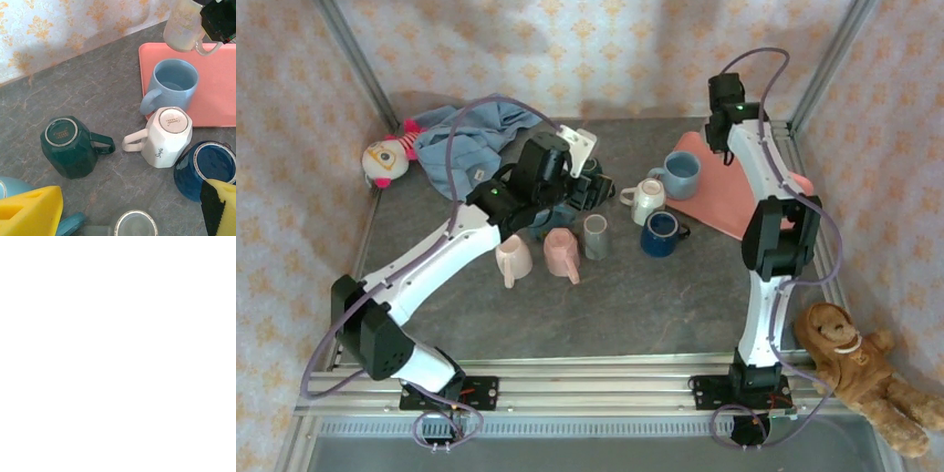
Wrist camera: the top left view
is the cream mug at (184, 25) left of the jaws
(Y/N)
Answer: N
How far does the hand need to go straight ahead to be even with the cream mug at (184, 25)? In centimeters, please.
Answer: roughly 35.0 cm
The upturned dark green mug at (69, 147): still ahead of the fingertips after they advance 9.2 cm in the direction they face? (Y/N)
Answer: Y
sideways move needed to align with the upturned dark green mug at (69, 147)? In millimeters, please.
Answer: 87 mm to the left
